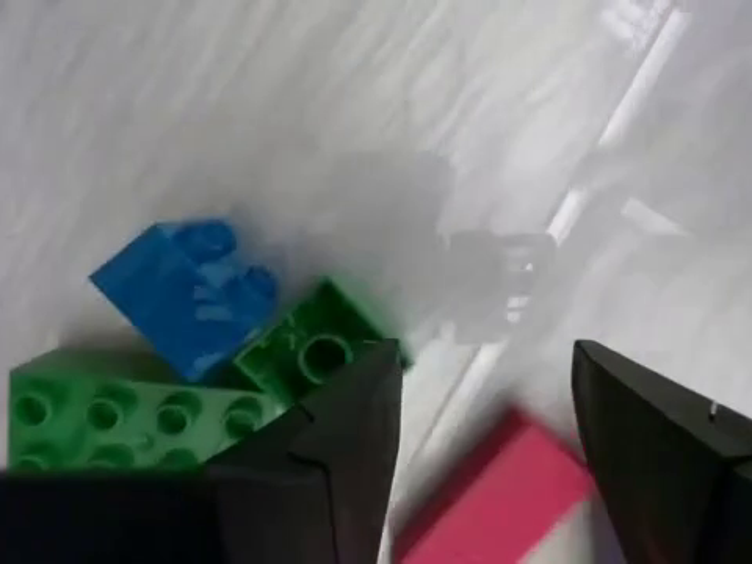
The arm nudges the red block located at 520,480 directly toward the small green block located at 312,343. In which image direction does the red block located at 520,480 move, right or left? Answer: left
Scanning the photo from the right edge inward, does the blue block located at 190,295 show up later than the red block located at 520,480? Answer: yes
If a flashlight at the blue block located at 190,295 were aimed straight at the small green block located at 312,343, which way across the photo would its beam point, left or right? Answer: right
